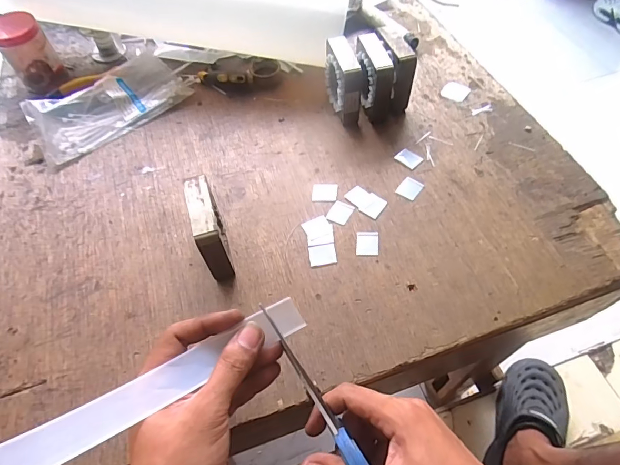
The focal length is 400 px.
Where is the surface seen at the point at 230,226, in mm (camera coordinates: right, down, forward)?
(-84, -6, 420)

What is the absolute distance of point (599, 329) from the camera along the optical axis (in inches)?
39.13

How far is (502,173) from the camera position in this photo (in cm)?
44.3

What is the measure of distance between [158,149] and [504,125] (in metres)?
0.421

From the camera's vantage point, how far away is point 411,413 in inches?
11.05

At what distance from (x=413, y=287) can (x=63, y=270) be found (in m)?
0.346

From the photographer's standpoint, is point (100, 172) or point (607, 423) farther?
point (607, 423)

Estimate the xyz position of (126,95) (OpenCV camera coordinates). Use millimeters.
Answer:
(-236, -176, 511)

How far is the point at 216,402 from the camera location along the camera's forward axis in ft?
0.806

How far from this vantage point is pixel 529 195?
42.4 centimetres

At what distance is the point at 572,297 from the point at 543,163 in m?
0.165

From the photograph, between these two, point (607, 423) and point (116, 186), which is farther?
point (607, 423)

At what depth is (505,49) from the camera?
185.0 cm

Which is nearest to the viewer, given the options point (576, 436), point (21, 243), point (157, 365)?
point (157, 365)

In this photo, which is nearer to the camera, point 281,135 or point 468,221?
point 468,221

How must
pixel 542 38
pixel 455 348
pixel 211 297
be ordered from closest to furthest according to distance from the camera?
pixel 455 348 → pixel 211 297 → pixel 542 38

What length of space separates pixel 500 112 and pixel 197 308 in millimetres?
424

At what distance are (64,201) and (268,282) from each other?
25.6 centimetres

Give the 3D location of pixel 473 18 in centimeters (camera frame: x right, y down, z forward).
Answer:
(77.4, -101.6, 188.7)

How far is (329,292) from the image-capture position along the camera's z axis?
375mm

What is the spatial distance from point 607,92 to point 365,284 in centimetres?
174.3

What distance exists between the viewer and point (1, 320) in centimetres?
37.3

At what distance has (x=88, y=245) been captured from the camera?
414 mm
